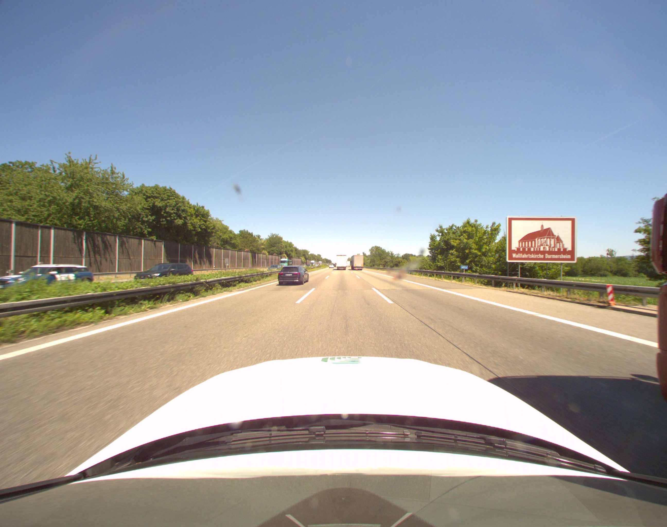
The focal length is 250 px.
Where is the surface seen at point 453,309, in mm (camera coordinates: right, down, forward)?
(3745, 1536, 8112)

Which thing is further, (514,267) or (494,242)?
(494,242)

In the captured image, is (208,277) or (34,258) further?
(34,258)

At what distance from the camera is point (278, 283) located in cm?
1629

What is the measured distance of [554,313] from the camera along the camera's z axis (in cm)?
736

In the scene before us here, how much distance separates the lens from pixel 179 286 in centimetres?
1124

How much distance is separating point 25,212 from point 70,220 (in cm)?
538

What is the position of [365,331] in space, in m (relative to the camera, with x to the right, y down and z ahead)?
(0.62, 1.56, 5.64)

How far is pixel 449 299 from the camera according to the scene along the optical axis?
33.9ft

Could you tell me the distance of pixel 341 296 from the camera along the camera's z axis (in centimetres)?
1166

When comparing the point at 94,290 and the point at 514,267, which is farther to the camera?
the point at 514,267

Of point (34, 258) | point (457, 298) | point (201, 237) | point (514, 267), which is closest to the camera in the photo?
point (457, 298)

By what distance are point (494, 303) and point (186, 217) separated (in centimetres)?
4675

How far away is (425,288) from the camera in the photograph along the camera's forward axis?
14990 millimetres

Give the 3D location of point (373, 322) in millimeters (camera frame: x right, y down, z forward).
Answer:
(909, 1548, 6501)

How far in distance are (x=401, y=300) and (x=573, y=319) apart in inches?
205

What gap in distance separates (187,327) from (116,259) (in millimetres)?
35211

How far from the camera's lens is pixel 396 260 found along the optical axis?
6509 centimetres

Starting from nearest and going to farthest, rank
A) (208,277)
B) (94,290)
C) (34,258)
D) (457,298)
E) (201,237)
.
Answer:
(94,290), (457,298), (208,277), (34,258), (201,237)

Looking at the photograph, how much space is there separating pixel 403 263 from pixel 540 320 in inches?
2101

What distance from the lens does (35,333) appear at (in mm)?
5657

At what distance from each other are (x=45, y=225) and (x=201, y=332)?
34.2 m

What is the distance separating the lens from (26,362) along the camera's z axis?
4036 millimetres
